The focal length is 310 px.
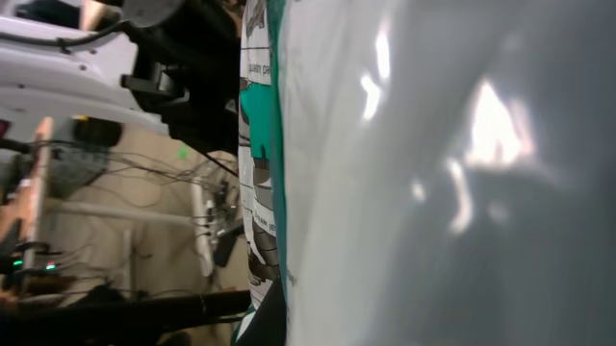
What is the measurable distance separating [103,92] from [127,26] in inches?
4.02

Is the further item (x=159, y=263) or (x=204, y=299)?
(x=159, y=263)

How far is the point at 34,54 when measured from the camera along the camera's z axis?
0.284 metres

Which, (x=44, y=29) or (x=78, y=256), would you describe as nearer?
(x=44, y=29)

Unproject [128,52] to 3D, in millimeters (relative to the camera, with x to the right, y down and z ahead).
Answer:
(-170, -115, 298)

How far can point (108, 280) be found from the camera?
1949mm

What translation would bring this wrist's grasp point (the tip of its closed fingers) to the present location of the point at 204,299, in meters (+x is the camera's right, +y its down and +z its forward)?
(-0.103, 0.096, 0.224)

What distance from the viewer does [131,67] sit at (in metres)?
0.296

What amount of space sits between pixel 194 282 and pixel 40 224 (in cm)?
73.6

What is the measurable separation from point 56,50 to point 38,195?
3.683ft

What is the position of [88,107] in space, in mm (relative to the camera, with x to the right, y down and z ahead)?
(-246, -73, 350)

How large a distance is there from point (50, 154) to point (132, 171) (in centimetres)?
94.7

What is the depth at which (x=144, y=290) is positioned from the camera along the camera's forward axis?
1846 mm

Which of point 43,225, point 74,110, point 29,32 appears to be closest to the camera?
point 29,32

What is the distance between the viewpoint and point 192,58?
0.260 metres

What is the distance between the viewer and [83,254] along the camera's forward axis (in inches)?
81.53

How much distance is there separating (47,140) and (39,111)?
1171 mm

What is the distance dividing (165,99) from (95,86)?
0.070 metres

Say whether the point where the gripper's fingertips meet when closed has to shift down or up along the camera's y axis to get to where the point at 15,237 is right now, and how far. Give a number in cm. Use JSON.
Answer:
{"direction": "down", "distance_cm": 19.8}

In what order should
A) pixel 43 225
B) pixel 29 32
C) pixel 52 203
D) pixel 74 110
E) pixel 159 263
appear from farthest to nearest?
1. pixel 159 263
2. pixel 52 203
3. pixel 43 225
4. pixel 74 110
5. pixel 29 32

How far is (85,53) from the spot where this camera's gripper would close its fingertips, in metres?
0.321

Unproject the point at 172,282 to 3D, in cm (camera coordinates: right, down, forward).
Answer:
(-72.6, 60.6, 170.4)

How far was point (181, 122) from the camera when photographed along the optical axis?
0.347 meters

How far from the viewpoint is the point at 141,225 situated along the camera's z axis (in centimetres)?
203.7

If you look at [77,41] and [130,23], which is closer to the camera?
[130,23]

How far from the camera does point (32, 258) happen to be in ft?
3.360
